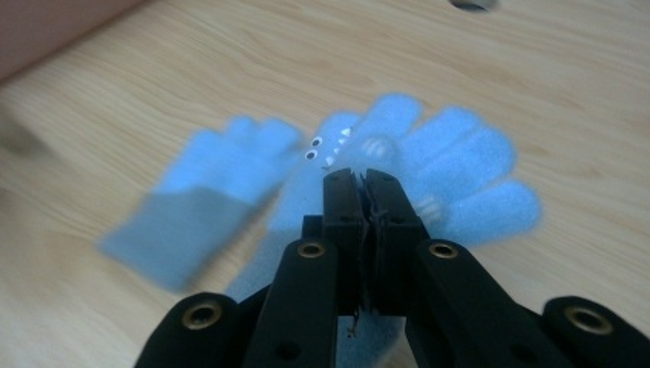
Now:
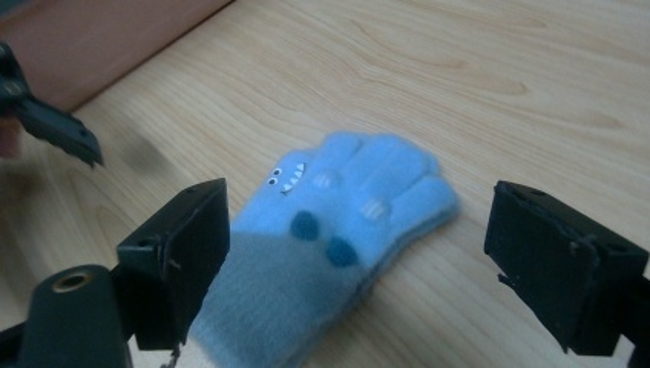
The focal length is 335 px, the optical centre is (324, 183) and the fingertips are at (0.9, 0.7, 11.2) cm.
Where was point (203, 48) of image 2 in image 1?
[107, 50]
